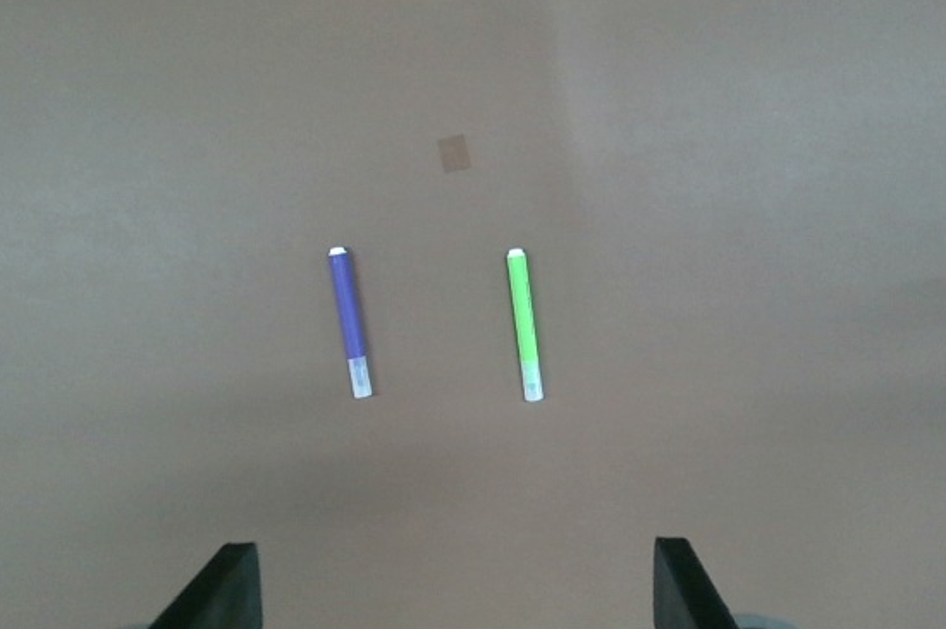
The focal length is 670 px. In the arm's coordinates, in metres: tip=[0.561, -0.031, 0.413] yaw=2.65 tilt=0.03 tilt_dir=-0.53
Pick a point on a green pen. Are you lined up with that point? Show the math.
Green pen: pixel (527, 323)
Spot straight below the gripper: (506, 330)
Error right in the image ≈ 0.018 m
Error up in the image ≈ 0.006 m
Image right, in the arm's axes = (cos(yaw), sin(yaw)) = (cos(2.65), sin(2.65)) = (-0.882, 0.472)
Image up, in the arm's axes = (-sin(yaw), cos(yaw)) = (-0.472, -0.882)
Move = error right × image right + error up × image up = 0.018 × (-0.882, 0.472) + 0.006 × (-0.472, -0.882) = (-0.019, 0.003) m
Target = tip + move = (0.561, -0.031) + (-0.019, 0.003) = (0.542, -0.028) m
Distance to move = √((-0.019)² + 0.003²) = 0.019 m
Lined up (within 0.02 m)? 0.019 < 0.02, so yes
